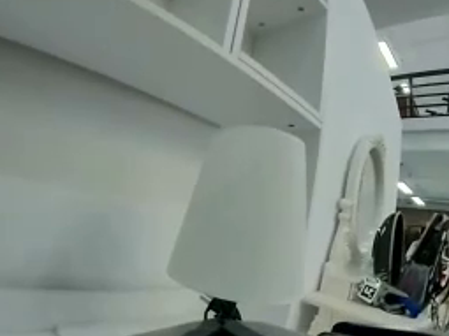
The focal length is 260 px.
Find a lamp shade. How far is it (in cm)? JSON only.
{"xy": [242, 210], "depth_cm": 25.8}
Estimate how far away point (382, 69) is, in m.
1.705
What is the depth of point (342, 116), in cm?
120.6
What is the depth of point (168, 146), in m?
0.619
